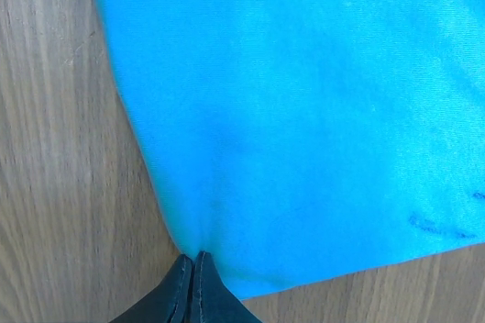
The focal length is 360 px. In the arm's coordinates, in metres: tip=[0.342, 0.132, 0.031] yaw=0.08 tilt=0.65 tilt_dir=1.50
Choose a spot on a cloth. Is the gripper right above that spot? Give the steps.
Cloth: at (317, 130)
Spot straight below the gripper: (194, 258)
Offset right in the picture: about 0.049 m
Offset up in the picture: about 0.051 m
Picture right, in the arm's axes = (cos(yaw), sin(yaw)) = (cos(0.08), sin(0.08)) = (0.997, 0.080)
Picture up, in the arm's axes = (-sin(yaw), cos(yaw)) = (-0.080, 0.997)
Move = offset right * picture right + offset up * picture up = 0.049 * (0.997, 0.080) + 0.051 * (-0.080, 0.997) = (0.045, 0.055) m
New position = tip + move = (0.342, 0.132) + (0.045, 0.055) = (0.387, 0.187) m
Length of the move = sqrt(0.045^2 + 0.055^2) = 0.071 m
Lined up (within 0.02 m)? 0.071 >= 0.02, so no
